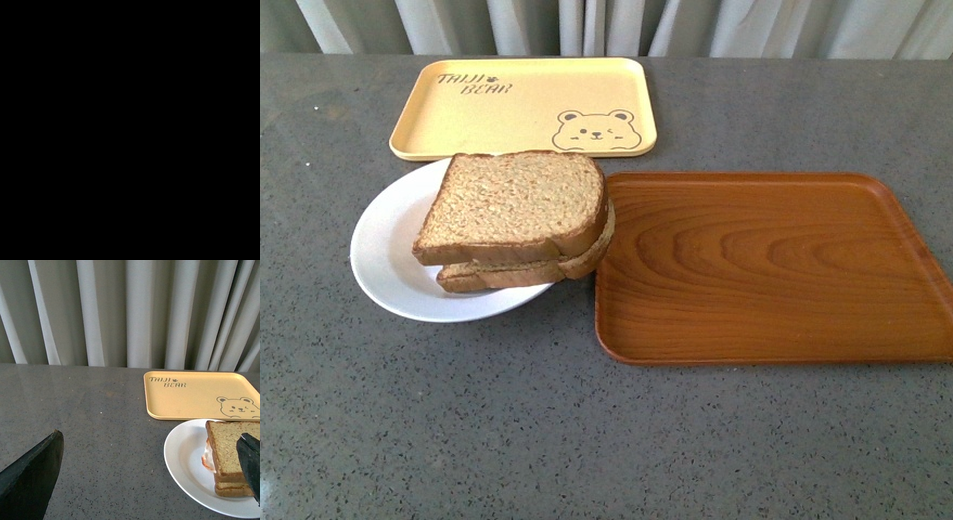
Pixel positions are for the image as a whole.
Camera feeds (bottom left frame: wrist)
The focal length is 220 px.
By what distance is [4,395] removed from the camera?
58.0 centimetres

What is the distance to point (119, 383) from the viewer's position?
0.639 m

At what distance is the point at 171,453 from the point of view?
1.225ft

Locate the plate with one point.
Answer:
(184, 461)

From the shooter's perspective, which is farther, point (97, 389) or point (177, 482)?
point (97, 389)

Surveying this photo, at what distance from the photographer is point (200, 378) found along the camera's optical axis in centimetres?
66.8

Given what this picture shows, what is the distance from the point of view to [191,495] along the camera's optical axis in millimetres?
301

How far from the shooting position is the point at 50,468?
8.6 centimetres

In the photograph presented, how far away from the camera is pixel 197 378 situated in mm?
669

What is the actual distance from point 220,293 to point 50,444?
2.033ft

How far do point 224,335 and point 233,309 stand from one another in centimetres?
7.5

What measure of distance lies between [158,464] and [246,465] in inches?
12.08

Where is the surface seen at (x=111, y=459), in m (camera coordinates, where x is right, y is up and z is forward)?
(-0.033, -0.126, 0.393)

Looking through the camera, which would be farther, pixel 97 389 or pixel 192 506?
pixel 97 389

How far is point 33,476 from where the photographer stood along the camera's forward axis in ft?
0.243

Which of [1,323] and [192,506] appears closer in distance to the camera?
[192,506]

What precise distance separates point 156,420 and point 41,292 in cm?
44.4

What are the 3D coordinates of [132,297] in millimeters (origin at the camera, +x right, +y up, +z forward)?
(7, 252, 591)
